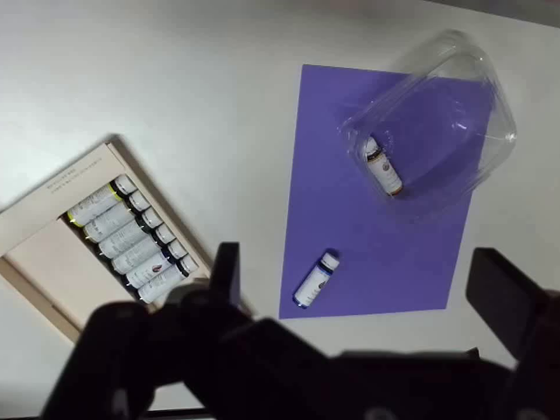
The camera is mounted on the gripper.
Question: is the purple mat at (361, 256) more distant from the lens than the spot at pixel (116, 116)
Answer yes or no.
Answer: yes

